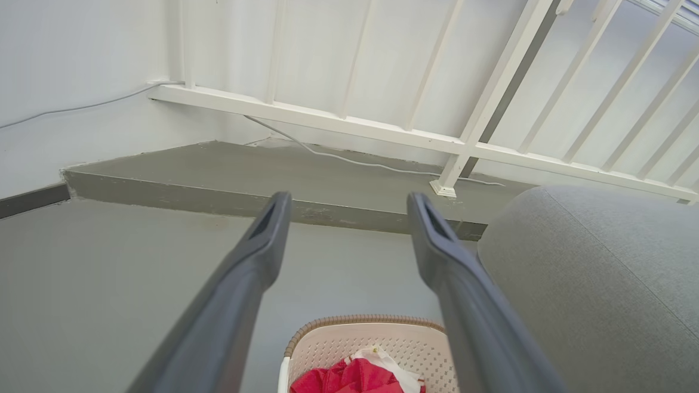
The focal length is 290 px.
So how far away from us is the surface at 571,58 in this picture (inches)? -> It's 35.6in away.
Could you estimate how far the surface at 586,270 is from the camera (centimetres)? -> Close to 46.3cm.
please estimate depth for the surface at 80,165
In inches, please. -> 24.1in.
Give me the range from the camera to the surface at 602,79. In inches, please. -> Around 33.8in.
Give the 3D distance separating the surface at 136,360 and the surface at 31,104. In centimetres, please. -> My estimate is 50.2cm.
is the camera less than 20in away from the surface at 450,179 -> no
